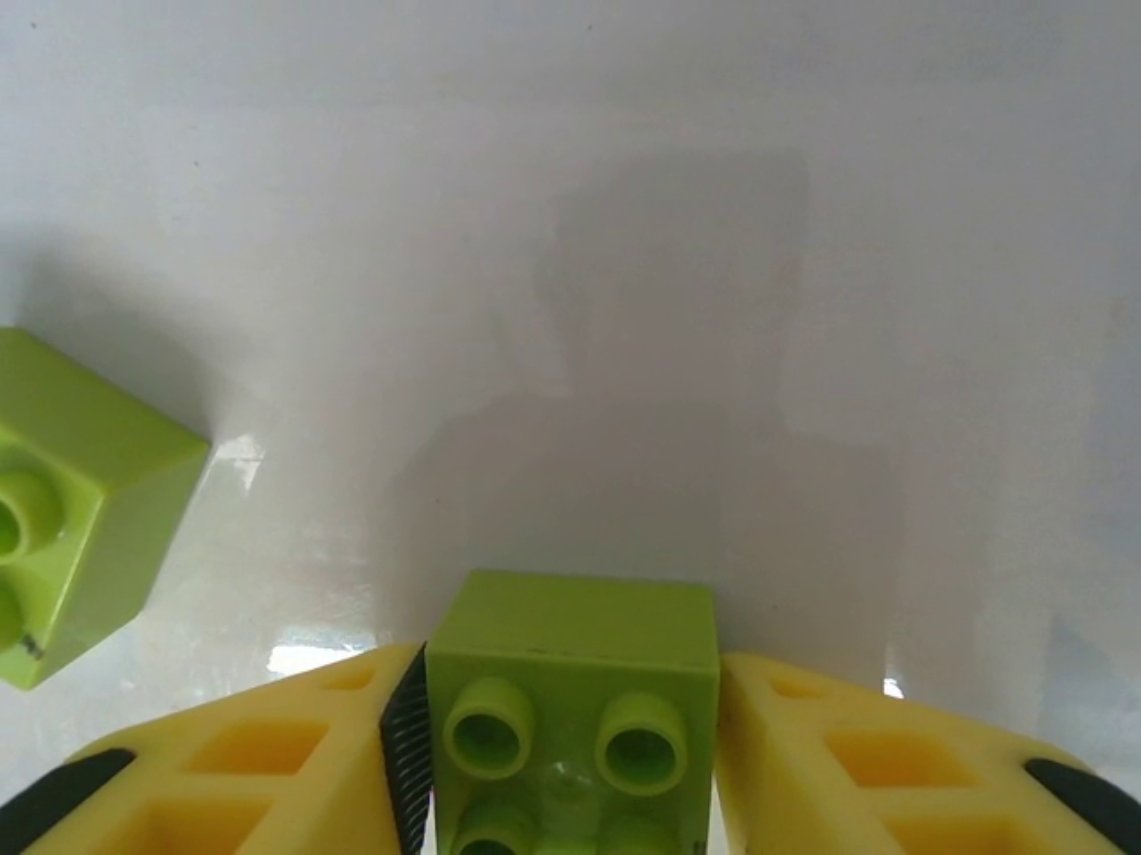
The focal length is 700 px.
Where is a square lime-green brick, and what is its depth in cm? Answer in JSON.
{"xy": [573, 684], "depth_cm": 7.5}
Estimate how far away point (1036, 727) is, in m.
0.09
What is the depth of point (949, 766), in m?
0.07
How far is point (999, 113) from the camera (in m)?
0.07
